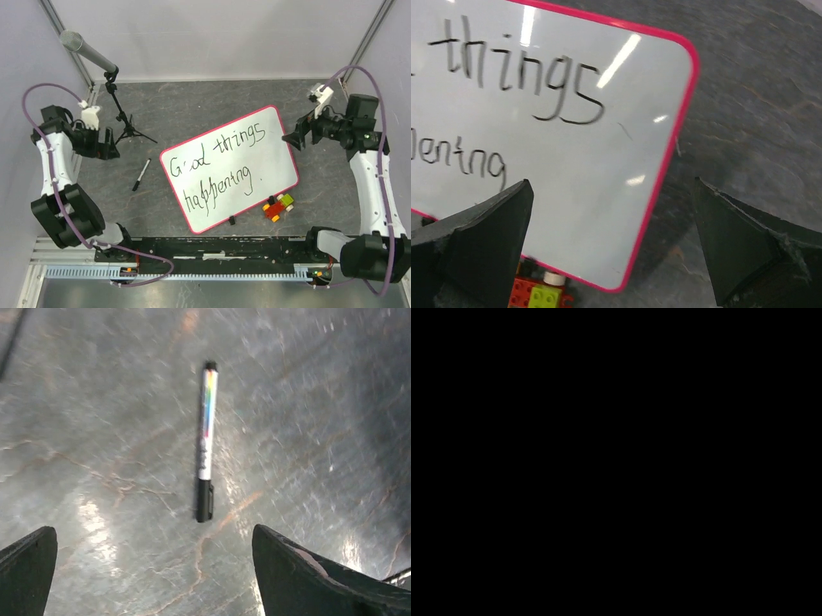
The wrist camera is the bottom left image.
lateral delta fingertips to the black-and-white marker @ (206,439)
[millimetres] Return JSON. Count right as positive. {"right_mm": 46}
